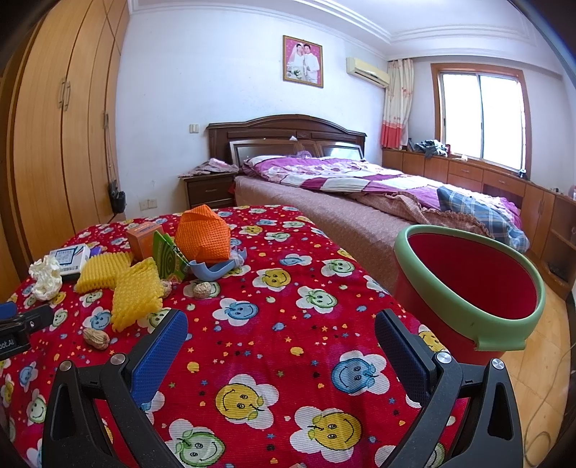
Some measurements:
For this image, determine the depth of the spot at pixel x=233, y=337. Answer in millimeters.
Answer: 156 mm.
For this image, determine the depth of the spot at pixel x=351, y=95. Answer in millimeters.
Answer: 2431 mm.
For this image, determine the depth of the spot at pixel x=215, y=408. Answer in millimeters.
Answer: 101 mm.
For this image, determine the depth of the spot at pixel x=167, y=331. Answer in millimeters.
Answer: 85 mm.
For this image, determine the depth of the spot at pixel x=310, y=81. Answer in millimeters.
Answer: 2099 mm.
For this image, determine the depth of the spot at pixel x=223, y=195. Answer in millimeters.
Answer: 1814 mm.
